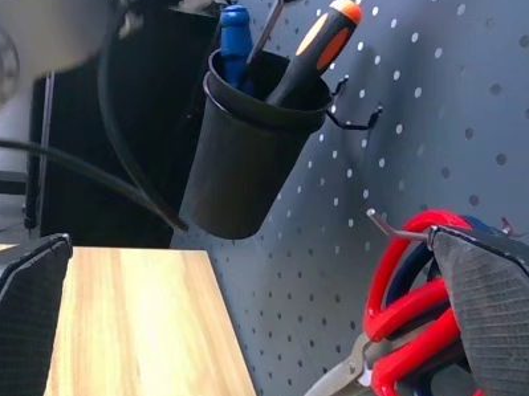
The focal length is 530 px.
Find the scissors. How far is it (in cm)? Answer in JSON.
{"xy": [410, 339], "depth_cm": 23.7}
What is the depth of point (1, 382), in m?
0.073
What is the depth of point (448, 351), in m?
0.213
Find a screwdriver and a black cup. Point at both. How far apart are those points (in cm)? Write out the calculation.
Screwdriver: at (333, 31), depth ≈ 31.1 cm
Black cup: at (253, 141), depth ≈ 31.9 cm
Offset in the image plane ≈ 8.0 cm
Depth offset = 31.9 - 31.1 = 0.8 cm
Distance = √(offset in the image plane² + depth offset²) = √(8.0² + 0.8²) = 8.0 cm
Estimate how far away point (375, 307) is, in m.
0.254
